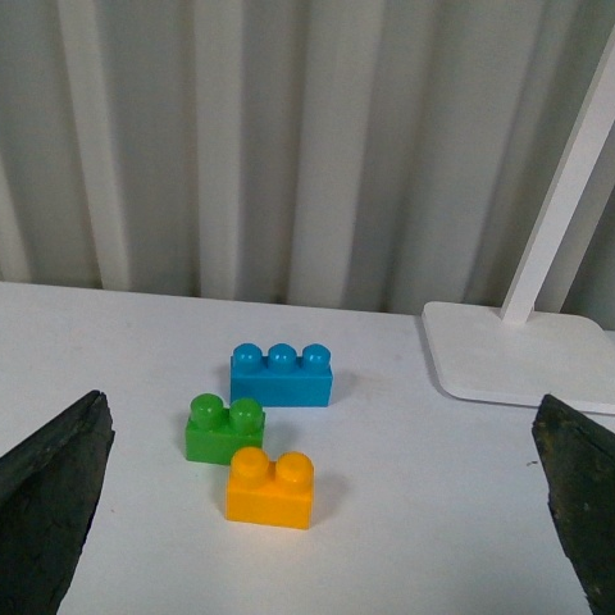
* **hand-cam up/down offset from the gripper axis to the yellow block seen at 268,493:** Down: 8.9 inches
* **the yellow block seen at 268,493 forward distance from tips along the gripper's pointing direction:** 7.0 inches
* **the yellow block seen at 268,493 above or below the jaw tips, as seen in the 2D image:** Below
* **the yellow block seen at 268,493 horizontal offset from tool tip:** Left: 0.4 inches
